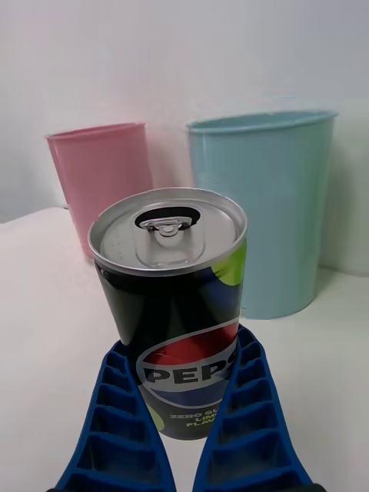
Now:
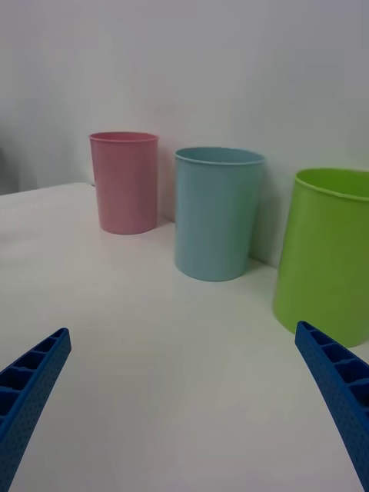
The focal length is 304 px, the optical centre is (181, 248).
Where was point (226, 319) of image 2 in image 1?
[340, 389]
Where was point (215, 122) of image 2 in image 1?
[227, 81]
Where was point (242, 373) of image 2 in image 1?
out of view
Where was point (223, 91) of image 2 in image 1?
[233, 28]
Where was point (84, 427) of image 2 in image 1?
out of view
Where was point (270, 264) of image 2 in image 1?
[343, 269]
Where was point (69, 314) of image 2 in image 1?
[63, 445]
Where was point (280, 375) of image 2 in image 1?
out of view
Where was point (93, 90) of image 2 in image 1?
[42, 85]
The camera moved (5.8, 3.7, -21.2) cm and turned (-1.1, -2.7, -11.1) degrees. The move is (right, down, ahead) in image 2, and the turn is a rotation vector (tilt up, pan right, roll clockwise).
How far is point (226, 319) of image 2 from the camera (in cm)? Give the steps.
Same point in image 1: (340, 389)
Lens distortion: small
With the camera's turn undone = (340, 389) rotated by (1.1, 2.7, 11.1) degrees = (327, 415)
Shift in x = 327 - 226 = 101 px
Pixels from centre = 327 - 181 = 146 px
Depth = (focal length * move right - pixels from centre * move ahead) / shift = (304 * 5.8 - 146 * (-21.2)) / 101 = (1763.2 - (-3095.2)) / 101 = 4858.4 / 101 = 48.1 cm
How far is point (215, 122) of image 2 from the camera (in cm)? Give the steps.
Same point in image 1: (227, 81)
Lens distortion: small
With the camera's turn undone = (227, 81) rotated by (1.1, 2.7, 11.1) degrees = (275, 85)
Shift in x = 275 - 215 = 60 px
Pixels from centre = 275 - 181 = 94 px
Depth = (focal length * move right - pixels from centre * move ahead) / shift = (304 * 5.8 - 94 * (-21.2)) / 60 = (1763.2 - (-1992.8)) / 60 = 3756 / 60 = 62.6 cm
